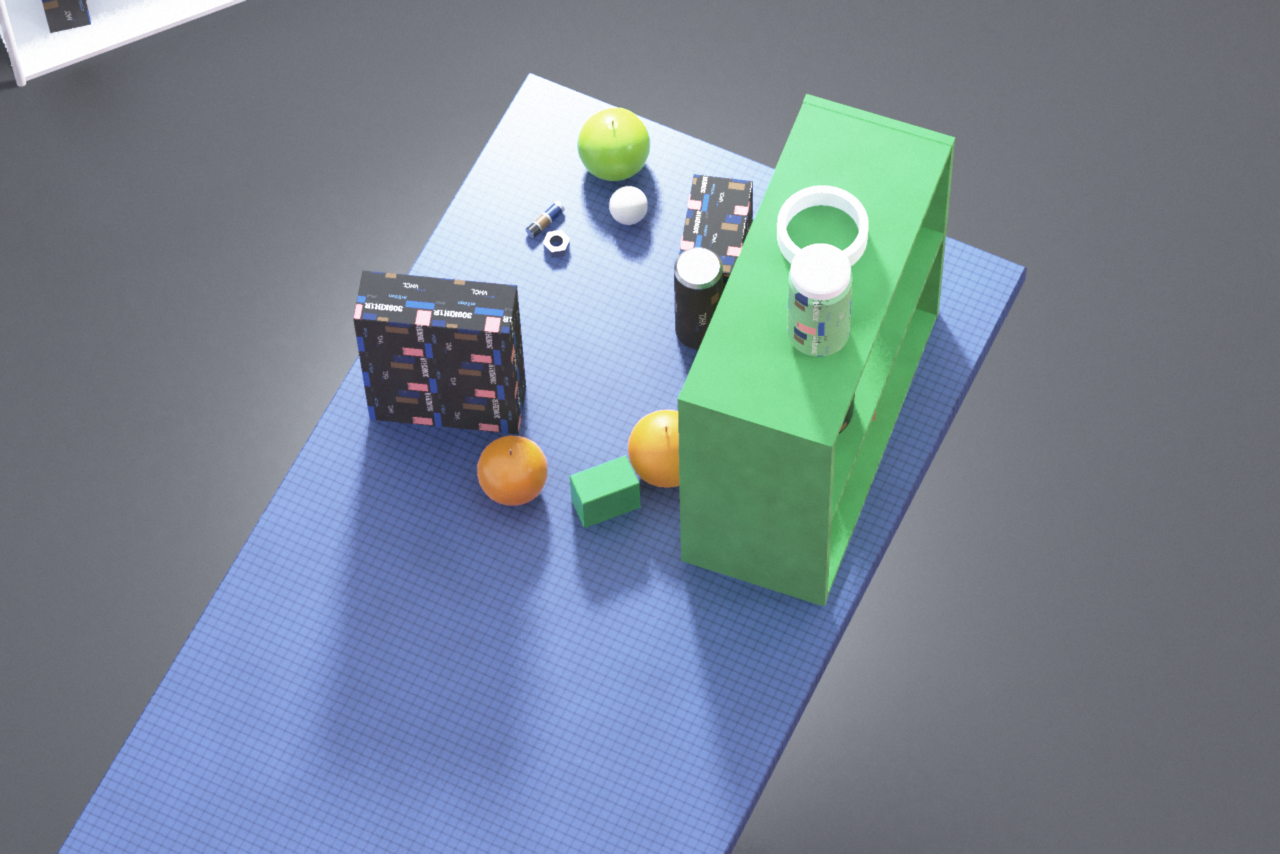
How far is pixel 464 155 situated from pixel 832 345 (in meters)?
1.55

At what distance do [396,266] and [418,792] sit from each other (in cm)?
134.9

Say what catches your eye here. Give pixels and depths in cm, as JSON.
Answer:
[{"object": "box", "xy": [441, 351], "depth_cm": 405.0}, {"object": "jar", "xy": [819, 300], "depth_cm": 373.5}]

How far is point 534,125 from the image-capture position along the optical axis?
4386mm

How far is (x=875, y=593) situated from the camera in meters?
4.92

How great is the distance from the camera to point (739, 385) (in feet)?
12.51

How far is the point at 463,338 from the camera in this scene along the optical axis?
402.1cm

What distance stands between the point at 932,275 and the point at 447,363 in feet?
1.77

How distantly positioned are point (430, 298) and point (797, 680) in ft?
1.82

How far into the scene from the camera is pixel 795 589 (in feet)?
13.33

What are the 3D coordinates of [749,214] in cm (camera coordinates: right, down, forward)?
(12.1, -23.5, 426.2)

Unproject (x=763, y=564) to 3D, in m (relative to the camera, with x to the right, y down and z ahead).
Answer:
(0.130, 0.144, 4.041)

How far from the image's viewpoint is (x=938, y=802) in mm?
4777

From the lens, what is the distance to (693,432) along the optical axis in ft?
12.64

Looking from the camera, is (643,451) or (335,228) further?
(335,228)

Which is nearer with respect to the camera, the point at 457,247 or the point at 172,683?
the point at 172,683

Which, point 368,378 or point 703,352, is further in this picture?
point 368,378

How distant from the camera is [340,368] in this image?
510.6cm
